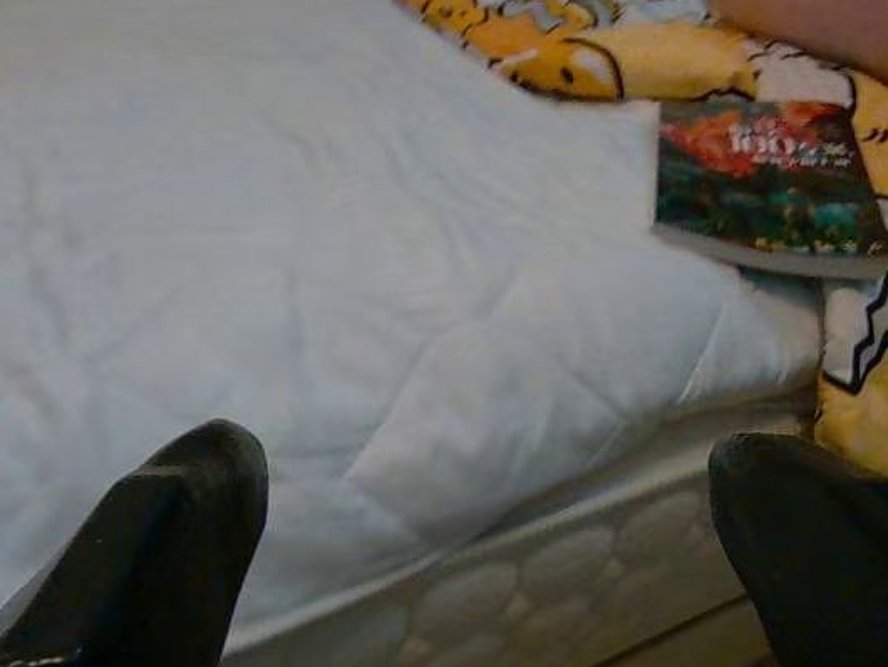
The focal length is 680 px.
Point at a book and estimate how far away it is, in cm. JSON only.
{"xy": [768, 163], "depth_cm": 49.4}
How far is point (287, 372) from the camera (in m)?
0.331
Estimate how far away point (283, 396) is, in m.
0.324
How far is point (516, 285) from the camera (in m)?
0.395
